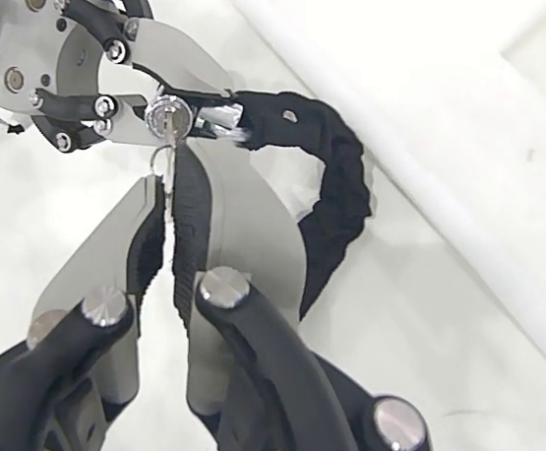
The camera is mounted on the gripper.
Can you measure pixel [524, 323] to pixel [542, 262]? Give it in millimetres. Number only. 31
What's the depth to pixel [240, 94]? Give it in millimetres. Number only. 216
Which one is less deep in the scene, pixel [524, 323] or pixel [118, 217]? pixel [118, 217]
How far are pixel [240, 94] and pixel [338, 80] from each other? Give it in millimetres. Number only. 76
I'd like the distance from the camera to pixel [338, 80]. Give it in millimetres. Number only. 268
What depth does the camera see pixel [542, 262] at? Give it in millimetres. Number only. 248
What is the distance between the camera and pixel [472, 406]? Give it in millimetres. Number only. 294
